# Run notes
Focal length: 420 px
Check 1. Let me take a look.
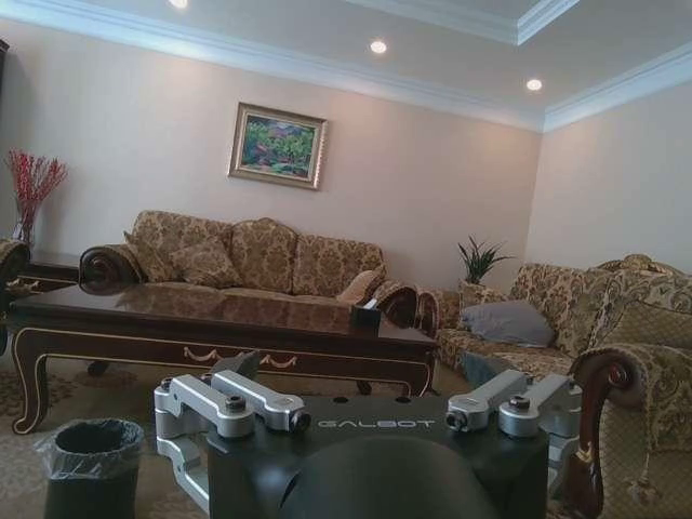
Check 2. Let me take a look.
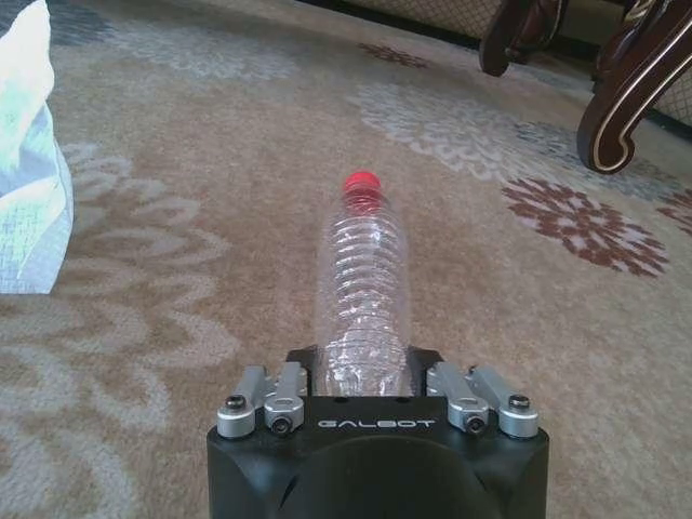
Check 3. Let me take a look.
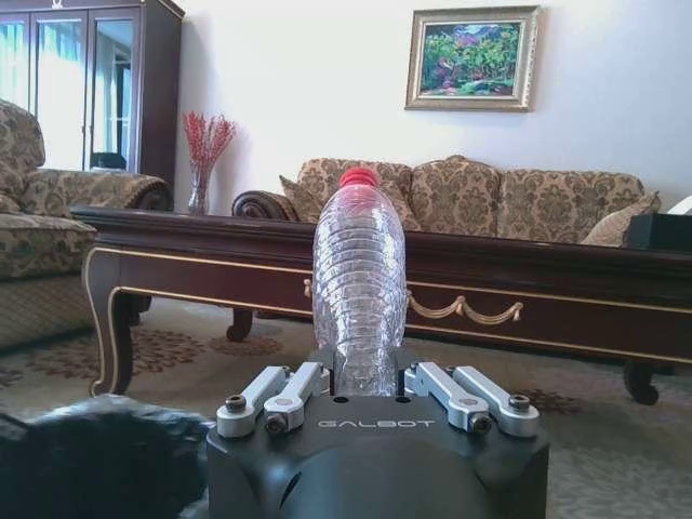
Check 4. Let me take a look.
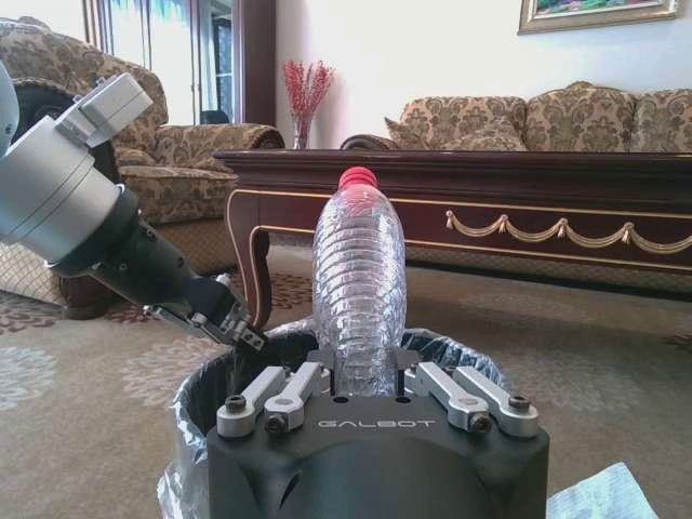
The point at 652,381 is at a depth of 100 cm.
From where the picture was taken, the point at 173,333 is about 119 cm away.
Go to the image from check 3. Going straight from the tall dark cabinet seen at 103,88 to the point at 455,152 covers 261 cm.
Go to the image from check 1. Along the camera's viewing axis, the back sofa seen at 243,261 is 345 cm out.
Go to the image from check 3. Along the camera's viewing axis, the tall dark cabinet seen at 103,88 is 312 cm out.
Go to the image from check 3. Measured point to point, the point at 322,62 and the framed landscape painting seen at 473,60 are 104 cm apart.
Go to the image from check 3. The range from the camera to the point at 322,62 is 304 cm.
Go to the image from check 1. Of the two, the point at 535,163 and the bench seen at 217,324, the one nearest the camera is the bench seen at 217,324.
